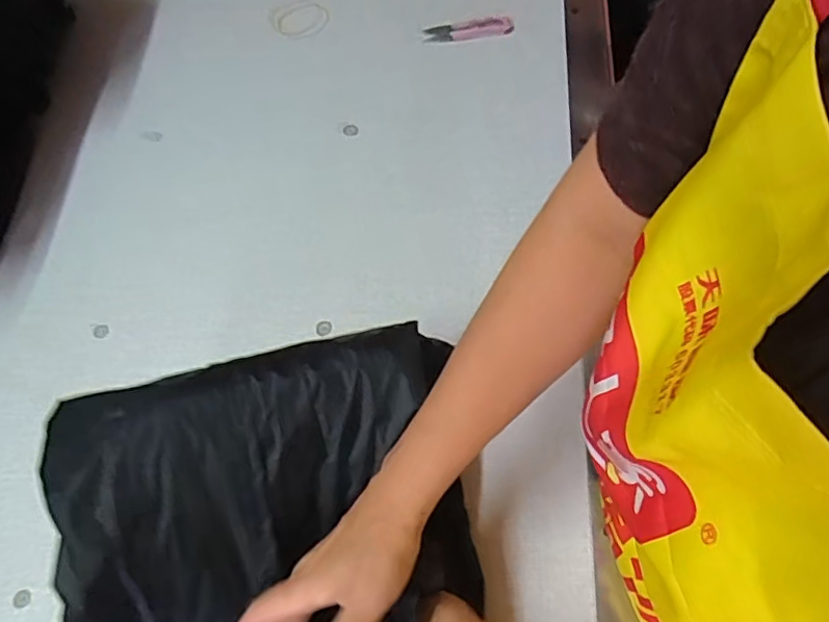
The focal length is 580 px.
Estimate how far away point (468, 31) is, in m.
0.680
